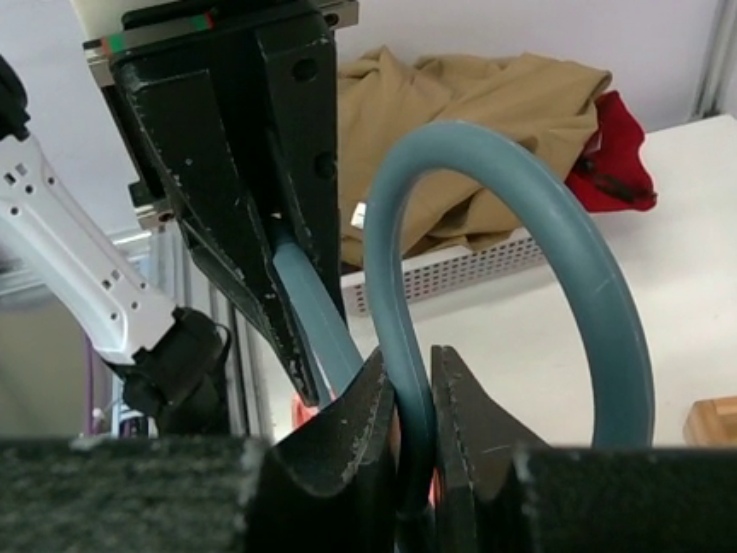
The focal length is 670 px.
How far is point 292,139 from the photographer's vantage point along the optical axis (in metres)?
0.211

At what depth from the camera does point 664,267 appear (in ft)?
2.498

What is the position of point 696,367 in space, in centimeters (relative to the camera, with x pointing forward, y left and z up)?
(67.0, -32.8, -9.2)

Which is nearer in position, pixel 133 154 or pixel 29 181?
pixel 133 154

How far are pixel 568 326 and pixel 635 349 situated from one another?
667mm

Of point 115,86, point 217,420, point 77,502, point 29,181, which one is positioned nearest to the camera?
point 77,502

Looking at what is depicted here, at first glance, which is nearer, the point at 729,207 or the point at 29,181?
the point at 29,181

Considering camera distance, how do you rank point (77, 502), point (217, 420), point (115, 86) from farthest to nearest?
point (217, 420)
point (115, 86)
point (77, 502)

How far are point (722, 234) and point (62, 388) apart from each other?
765mm

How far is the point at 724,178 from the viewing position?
0.847m

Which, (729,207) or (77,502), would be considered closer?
(77,502)

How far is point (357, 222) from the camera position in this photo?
68.8 centimetres

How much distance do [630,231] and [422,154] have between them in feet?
2.515

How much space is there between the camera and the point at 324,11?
0.208 meters

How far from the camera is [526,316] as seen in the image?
0.736 metres

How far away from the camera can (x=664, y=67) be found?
0.923m

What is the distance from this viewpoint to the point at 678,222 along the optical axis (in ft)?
2.640

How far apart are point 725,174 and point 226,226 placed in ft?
2.680

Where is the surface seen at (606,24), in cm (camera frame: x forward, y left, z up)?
(85.4, -30.5, 32.6)

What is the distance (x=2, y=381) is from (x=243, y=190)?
2.222ft

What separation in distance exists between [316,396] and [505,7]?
2.286 ft

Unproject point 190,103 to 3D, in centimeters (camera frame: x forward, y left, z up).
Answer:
(19.1, 5.0, 4.8)

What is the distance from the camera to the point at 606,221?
81.8 cm
